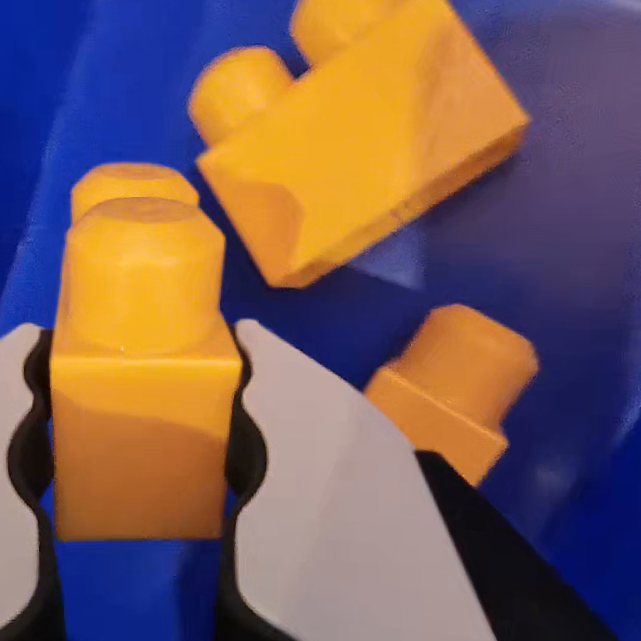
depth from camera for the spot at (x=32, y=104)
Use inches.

8 inches from the camera.

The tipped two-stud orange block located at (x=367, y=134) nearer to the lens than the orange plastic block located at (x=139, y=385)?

No

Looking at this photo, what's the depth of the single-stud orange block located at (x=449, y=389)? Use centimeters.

Roughly 16 centimeters from the viewpoint.

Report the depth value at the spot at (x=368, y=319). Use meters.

Its depth is about 0.20 meters.

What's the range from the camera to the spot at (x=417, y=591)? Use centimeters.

8 centimeters, roughly.

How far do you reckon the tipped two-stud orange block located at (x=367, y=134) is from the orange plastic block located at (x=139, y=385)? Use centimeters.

Roughly 8 centimeters in a straight line.

